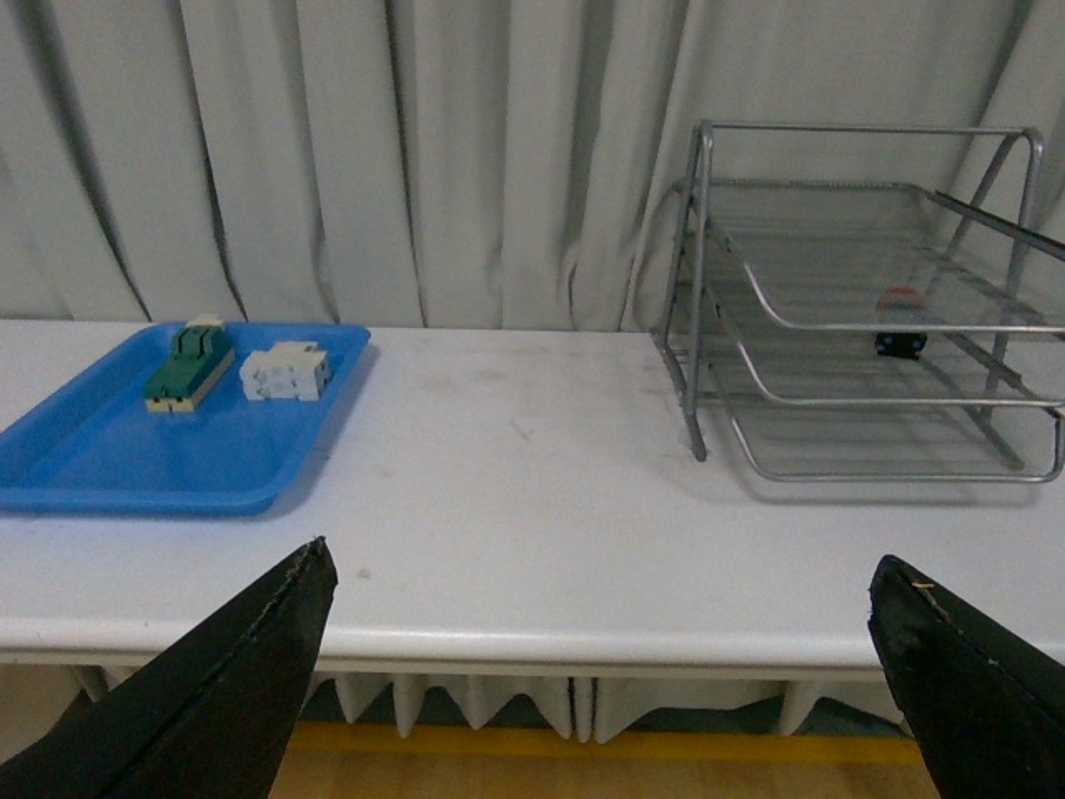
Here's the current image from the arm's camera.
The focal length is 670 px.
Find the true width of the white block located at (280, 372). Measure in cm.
8.4

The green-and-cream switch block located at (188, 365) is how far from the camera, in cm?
65.8

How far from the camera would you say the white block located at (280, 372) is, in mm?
645

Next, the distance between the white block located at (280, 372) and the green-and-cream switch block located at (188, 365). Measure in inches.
3.9

